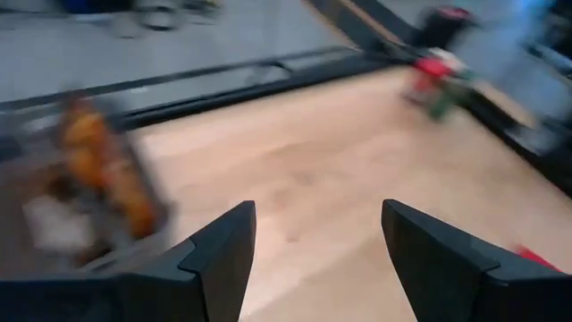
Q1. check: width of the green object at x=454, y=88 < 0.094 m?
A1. Yep

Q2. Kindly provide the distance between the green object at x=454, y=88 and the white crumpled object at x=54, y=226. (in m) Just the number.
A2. 0.640

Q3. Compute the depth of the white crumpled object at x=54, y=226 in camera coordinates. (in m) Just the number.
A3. 0.313

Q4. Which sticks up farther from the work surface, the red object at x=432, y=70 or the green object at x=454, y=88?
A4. green object

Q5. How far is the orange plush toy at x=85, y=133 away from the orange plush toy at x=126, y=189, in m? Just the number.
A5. 0.076

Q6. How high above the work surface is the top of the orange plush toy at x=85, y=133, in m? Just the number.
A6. 0.076

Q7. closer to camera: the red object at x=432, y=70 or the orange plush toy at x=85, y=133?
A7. orange plush toy

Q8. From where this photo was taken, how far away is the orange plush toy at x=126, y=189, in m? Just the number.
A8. 0.310

